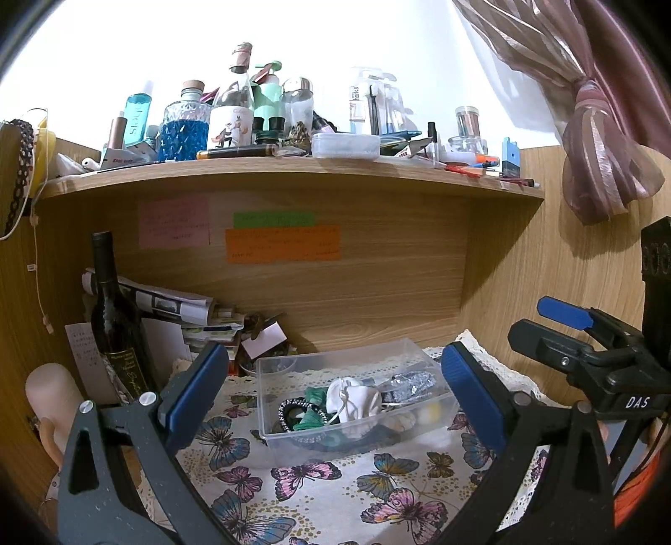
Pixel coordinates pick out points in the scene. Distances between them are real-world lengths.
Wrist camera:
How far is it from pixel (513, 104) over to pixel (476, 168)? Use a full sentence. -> Measured point to point, pixel (513, 104) and pixel (476, 168) are 307 mm apart.
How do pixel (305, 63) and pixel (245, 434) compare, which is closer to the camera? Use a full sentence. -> Between pixel (305, 63) and pixel (245, 434), the one that comes first in depth is pixel (245, 434).
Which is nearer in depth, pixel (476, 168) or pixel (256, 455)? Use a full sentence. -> Between pixel (476, 168) and pixel (256, 455), the one that comes first in depth is pixel (256, 455).
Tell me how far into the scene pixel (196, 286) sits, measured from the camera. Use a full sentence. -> The distance between the camera and pixel (196, 286) comes out to 431 mm.
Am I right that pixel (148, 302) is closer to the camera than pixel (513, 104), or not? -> yes
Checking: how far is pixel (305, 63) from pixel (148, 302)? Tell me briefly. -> distance from pixel (305, 63) to pixel (148, 302) is roughly 529 mm
